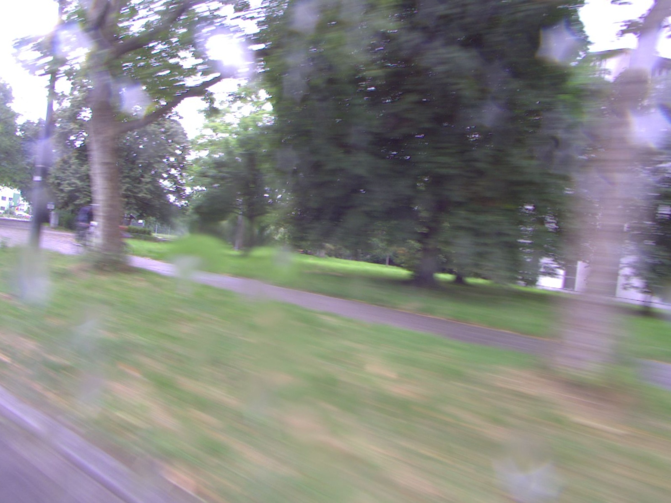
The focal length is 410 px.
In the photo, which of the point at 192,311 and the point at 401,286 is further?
the point at 401,286

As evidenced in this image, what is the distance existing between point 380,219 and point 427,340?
7341 millimetres

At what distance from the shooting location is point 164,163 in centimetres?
3387

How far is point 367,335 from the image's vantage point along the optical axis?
19.8 ft

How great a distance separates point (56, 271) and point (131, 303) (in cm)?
317

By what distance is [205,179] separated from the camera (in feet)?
69.6

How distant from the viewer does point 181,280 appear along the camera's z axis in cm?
960

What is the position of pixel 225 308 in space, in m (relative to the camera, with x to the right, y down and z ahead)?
(-1.87, 0.94, 7.03)

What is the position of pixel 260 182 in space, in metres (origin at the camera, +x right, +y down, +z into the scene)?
(-4.08, -3.59, 22.45)

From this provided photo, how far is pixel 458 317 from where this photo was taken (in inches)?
361

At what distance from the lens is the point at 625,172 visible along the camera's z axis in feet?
13.0

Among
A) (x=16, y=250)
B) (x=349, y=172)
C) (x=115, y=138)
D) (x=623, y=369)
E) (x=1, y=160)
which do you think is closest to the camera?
(x=623, y=369)

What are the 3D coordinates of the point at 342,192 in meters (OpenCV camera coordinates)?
(0.20, -1.71, 12.44)

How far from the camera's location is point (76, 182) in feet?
98.8

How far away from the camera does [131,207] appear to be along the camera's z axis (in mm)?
33532

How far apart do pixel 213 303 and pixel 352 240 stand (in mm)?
6305

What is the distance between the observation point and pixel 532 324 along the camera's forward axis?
8982mm

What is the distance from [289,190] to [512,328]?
878cm

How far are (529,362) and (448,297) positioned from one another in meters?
7.95

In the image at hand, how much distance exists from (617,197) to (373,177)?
28.1ft

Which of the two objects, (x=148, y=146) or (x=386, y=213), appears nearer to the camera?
(x=386, y=213)

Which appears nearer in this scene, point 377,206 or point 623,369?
point 623,369

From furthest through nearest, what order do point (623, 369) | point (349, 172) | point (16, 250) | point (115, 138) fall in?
1. point (16, 250)
2. point (349, 172)
3. point (115, 138)
4. point (623, 369)
